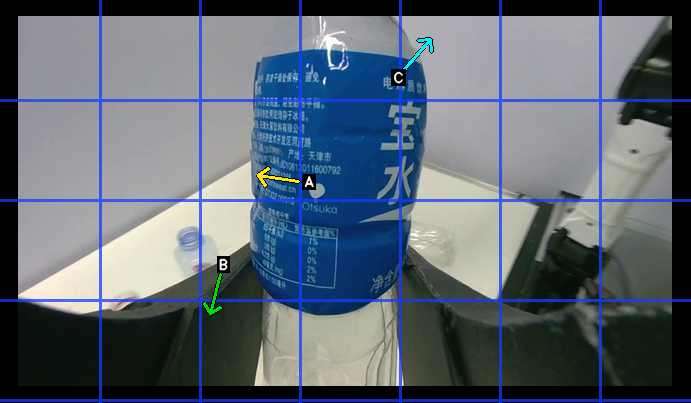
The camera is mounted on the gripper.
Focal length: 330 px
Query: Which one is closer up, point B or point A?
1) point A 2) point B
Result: 2
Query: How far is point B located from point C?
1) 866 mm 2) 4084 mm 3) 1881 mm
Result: 1
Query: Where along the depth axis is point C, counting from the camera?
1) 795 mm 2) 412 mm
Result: 1
